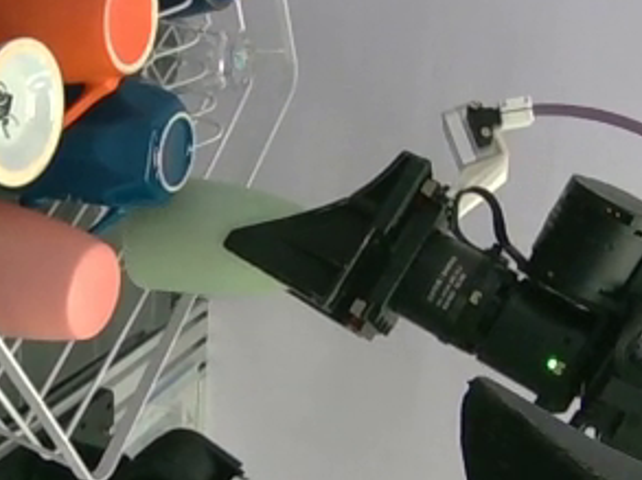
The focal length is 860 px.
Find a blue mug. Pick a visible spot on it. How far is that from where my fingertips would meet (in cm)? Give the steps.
Where the fingertips would meet: at (221, 388), depth ≈ 14.9 cm
Blue mug: at (123, 156), depth ≈ 47.9 cm
Ahead = object depth − fingertip depth = 47.9 − 14.9 = 33.0 cm
Right of the fingertips ≈ -6.2 cm
Down from the fingertips ≈ -8.9 cm
Straight-line distance = √(ahead² + right² + down²) = √(33.0² + (-6.2)² + (-8.9)²) = 34.7 cm
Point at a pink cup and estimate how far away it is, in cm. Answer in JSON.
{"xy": [47, 283], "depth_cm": 43.9}
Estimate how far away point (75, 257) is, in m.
0.442
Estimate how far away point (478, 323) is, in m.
0.481
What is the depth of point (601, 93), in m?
0.716
